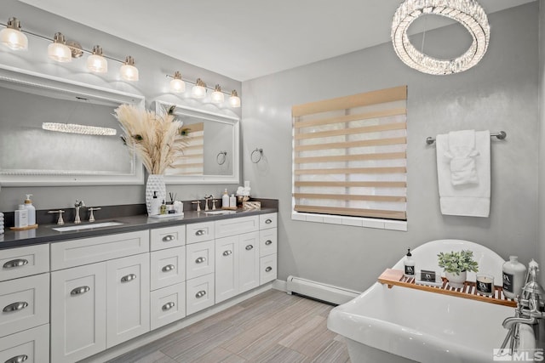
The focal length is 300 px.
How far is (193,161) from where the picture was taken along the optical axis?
3.48 metres

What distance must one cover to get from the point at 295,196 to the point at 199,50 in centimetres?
193

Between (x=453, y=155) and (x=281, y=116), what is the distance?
195cm

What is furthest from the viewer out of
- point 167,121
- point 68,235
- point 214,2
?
point 167,121

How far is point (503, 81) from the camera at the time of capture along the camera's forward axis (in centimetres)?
238

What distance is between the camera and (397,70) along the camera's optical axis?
2.90m

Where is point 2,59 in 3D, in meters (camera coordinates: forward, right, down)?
(2.19, -1.96, -0.88)

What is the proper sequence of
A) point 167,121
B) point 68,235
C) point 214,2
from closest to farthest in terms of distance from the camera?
point 68,235 < point 214,2 < point 167,121

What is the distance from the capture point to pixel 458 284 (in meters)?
2.08

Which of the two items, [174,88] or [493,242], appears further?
[174,88]

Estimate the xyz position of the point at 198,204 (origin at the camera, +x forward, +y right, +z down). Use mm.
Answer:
(3527, -860, 268)

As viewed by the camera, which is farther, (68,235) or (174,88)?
(174,88)

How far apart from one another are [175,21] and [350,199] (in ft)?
7.72

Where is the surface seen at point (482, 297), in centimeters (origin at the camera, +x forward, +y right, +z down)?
(190, 132, 73)

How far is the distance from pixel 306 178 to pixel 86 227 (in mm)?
2240

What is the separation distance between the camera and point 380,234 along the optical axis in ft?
9.80

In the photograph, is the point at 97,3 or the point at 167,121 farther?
the point at 167,121

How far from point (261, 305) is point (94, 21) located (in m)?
3.12

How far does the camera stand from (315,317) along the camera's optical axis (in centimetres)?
297

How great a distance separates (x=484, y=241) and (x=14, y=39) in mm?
3848

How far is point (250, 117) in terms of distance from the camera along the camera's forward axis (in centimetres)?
402

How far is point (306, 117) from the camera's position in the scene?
3.55m

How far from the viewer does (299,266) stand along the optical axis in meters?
3.56
